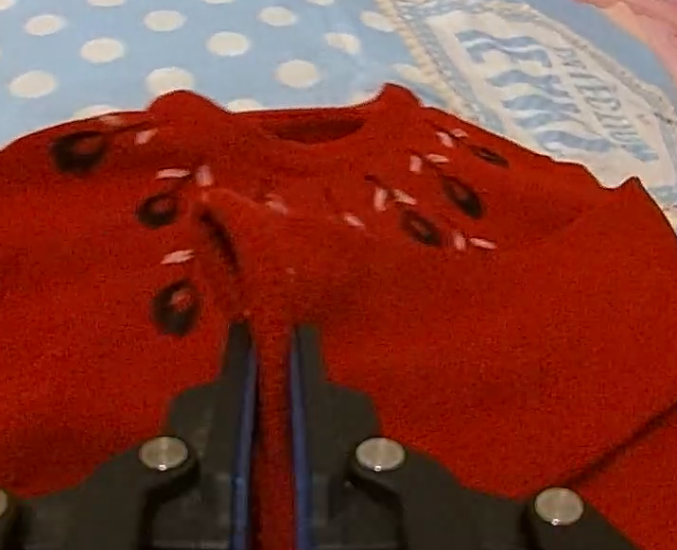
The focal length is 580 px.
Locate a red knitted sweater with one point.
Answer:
(478, 308)

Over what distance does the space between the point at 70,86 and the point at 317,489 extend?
1.066ft

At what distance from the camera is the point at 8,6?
1.140ft

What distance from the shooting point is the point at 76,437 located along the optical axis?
195mm

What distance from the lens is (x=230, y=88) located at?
0.357 m

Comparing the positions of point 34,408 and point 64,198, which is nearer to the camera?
point 34,408

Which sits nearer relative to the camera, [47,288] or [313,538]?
[313,538]

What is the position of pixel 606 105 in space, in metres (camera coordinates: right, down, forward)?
(0.261, -0.153, 0.494)

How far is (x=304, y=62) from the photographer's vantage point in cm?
39.0

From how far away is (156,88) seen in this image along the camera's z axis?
1.111 ft

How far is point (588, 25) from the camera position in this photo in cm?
61.9

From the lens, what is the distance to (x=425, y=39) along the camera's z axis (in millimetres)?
463

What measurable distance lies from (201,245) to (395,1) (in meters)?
0.346

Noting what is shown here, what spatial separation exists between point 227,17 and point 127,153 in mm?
183

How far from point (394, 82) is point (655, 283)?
0.756 feet

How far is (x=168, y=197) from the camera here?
11.28 inches

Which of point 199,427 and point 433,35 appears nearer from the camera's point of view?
point 199,427

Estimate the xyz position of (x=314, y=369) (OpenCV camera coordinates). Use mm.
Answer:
(-4, 18, 107)
